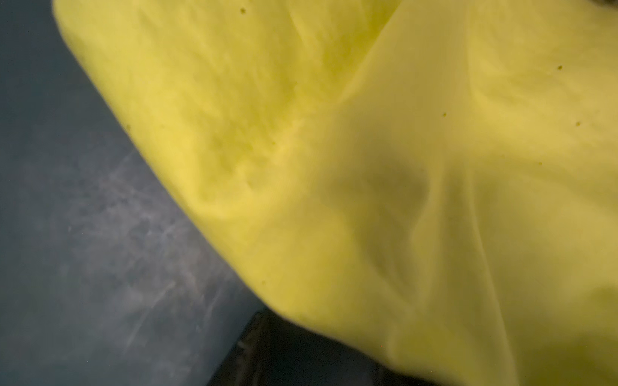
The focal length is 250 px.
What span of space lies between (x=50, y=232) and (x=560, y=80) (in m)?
0.212

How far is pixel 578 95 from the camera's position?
0.107 metres

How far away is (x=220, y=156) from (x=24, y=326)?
85 mm

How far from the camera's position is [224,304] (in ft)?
0.321

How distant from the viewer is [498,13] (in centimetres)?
10.9

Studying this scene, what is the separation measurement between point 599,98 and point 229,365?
17.6cm

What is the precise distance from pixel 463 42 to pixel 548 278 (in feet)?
0.323

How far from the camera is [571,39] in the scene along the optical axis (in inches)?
4.34

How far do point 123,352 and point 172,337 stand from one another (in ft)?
0.055

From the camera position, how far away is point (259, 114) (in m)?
0.093

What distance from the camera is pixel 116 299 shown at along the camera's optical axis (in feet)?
0.305

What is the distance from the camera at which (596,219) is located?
0.340 ft

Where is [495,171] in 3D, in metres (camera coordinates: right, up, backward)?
(0.080, 0.009, -0.107)

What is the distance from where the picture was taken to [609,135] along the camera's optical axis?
0.349 feet

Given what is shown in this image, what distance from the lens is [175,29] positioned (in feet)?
0.281

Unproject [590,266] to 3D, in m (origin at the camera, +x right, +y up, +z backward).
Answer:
(0.116, -0.028, -0.104)

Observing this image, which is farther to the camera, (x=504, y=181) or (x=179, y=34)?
(x=504, y=181)

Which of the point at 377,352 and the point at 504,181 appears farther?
the point at 504,181

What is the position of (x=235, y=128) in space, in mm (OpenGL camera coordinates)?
(-27, 22, -91)
